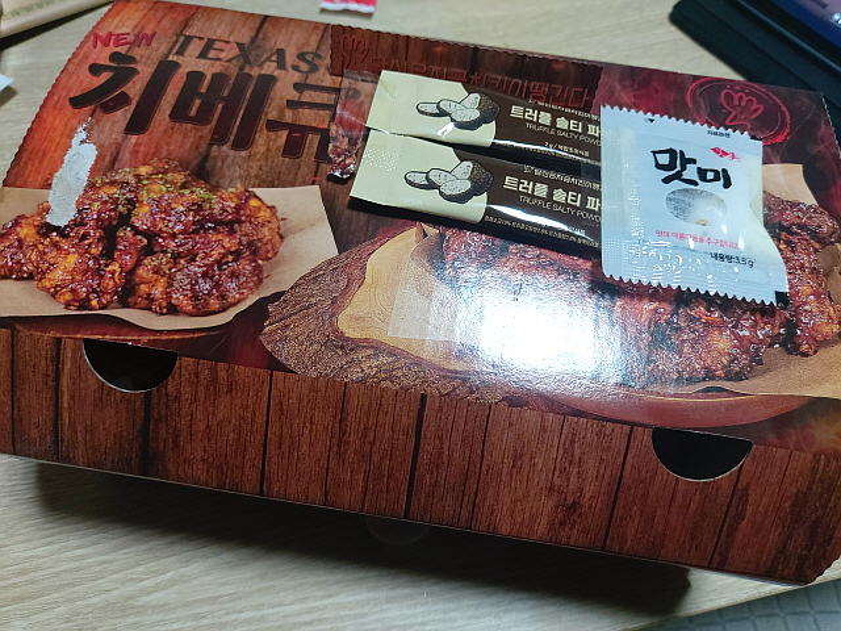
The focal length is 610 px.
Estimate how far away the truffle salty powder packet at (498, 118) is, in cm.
19.5
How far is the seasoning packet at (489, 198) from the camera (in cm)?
18.1
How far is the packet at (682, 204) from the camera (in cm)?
17.9
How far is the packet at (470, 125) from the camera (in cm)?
19.5
